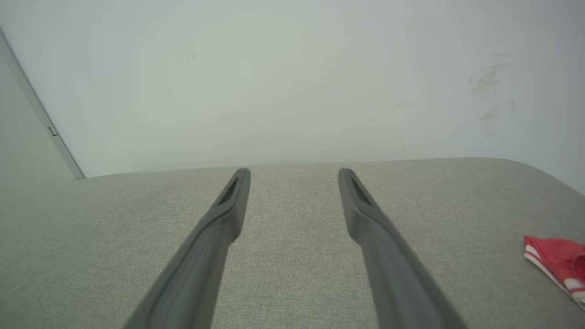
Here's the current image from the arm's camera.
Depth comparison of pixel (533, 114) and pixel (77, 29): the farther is pixel (77, 29).
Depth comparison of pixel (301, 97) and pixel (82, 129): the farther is pixel (82, 129).
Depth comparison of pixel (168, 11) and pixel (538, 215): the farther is pixel (168, 11).
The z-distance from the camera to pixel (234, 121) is 26 inches.
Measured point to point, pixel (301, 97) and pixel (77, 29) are 27 inches apart.
